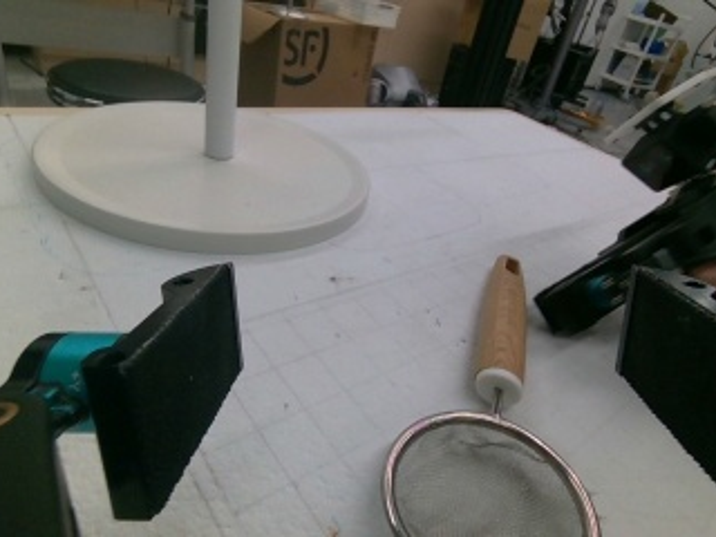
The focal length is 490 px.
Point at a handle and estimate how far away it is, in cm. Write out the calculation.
Position in the image: (502, 323)
Edges: (479, 329), (523, 332)
Size in the image = sqrt((523 - 479)**2 + (332 - 329)**2) = 44 px
Actual size ~ 2.0 cm
Distance = focal length * actual size / size in the image = 490 * 2.0 / 44 = 22.3 cm
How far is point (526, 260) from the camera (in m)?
0.329
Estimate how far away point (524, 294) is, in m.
0.267
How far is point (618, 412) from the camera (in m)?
0.224
